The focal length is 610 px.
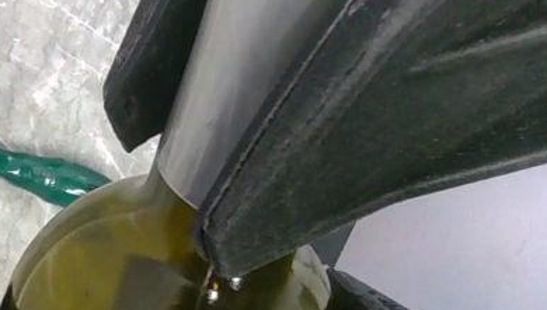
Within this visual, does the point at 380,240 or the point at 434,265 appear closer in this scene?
the point at 380,240

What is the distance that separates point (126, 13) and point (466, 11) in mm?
351

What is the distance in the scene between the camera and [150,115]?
10.4 cm

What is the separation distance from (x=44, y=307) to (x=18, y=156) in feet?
0.808

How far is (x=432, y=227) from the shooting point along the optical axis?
559 mm

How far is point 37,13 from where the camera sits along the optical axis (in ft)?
1.166

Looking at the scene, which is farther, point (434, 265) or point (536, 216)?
point (536, 216)

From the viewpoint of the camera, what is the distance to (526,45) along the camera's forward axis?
0.080 meters

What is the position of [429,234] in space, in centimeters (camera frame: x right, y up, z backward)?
(13.4, -7.1, -55.6)

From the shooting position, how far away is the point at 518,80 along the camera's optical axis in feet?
0.292

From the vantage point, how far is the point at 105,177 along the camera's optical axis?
0.374 m

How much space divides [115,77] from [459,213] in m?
0.527

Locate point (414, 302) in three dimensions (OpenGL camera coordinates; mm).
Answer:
(119, -128, -540)

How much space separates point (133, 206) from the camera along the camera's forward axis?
0.105 meters

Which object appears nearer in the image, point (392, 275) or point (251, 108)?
point (251, 108)

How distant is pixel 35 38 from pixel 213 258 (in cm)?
31.5

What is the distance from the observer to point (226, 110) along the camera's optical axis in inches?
3.30

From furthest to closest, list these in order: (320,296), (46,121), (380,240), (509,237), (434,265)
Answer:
(509,237) → (434,265) → (380,240) → (46,121) → (320,296)

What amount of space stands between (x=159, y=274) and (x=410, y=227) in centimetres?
46.5

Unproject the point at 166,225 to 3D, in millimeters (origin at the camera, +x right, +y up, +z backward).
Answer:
(-18, -12, -100)

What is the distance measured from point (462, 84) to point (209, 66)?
0.107 ft

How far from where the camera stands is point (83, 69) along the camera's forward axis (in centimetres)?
37.1

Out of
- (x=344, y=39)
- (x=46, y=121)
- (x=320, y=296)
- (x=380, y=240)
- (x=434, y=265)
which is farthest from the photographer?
(x=434, y=265)
